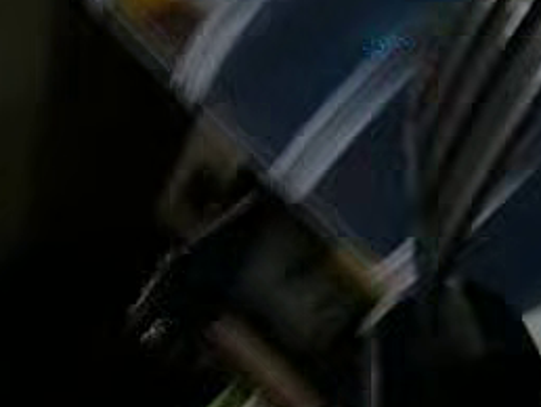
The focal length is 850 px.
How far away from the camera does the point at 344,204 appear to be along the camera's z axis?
0.602 m

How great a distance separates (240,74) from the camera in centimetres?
60.7

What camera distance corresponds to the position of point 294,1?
58.5 centimetres

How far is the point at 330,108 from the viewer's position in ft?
1.847

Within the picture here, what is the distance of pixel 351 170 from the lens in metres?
0.579

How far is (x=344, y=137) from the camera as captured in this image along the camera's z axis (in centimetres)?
56.0

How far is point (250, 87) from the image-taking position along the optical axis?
610 millimetres
